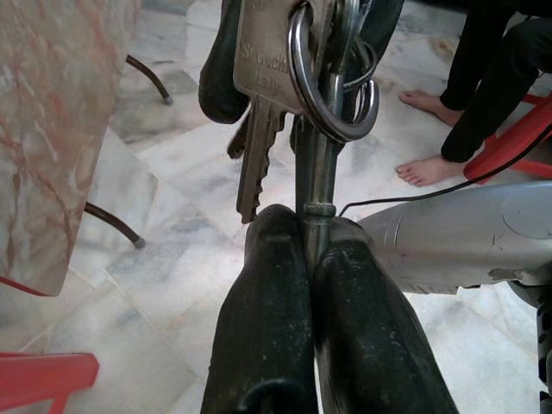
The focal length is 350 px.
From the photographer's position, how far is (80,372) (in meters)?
0.682

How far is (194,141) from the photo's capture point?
103.6 centimetres

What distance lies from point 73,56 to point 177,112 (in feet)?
1.513

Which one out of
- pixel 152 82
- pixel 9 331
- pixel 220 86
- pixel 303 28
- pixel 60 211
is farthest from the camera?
pixel 152 82

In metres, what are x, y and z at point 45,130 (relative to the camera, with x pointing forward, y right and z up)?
(0.531, -0.360, 0.116)

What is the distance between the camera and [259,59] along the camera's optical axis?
85 mm

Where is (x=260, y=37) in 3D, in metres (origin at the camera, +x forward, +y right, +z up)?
(0.082, -0.005, 0.040)

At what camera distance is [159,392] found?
0.754 m

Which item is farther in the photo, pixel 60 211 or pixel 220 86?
pixel 60 211

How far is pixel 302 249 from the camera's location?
7.6cm

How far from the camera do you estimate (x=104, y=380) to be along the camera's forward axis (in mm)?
753

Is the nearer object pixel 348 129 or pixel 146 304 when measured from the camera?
pixel 348 129

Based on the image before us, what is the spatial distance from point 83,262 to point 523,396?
1.111 metres

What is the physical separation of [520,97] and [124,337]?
114.9cm

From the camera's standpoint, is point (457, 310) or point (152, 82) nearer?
point (457, 310)

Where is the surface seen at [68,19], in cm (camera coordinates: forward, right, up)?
(59.8, -36.5, 32.3)

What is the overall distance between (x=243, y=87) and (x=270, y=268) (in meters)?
0.050

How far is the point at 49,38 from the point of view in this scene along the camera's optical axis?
1.765 ft

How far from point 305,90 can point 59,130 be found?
630 mm

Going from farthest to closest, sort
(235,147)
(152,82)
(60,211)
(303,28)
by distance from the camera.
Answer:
(152,82)
(60,211)
(235,147)
(303,28)

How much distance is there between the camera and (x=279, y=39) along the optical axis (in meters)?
0.078

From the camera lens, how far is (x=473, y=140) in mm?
1017

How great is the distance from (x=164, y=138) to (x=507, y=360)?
3.591 feet
